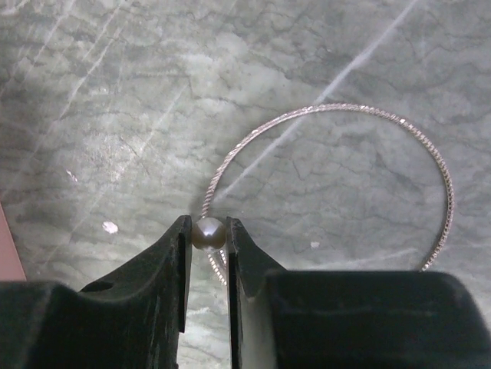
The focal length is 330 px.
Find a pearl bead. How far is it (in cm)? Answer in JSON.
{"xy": [209, 228], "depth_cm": 14.5}
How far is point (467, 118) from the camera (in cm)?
13.0
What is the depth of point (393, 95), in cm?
12.9
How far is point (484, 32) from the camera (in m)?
0.119
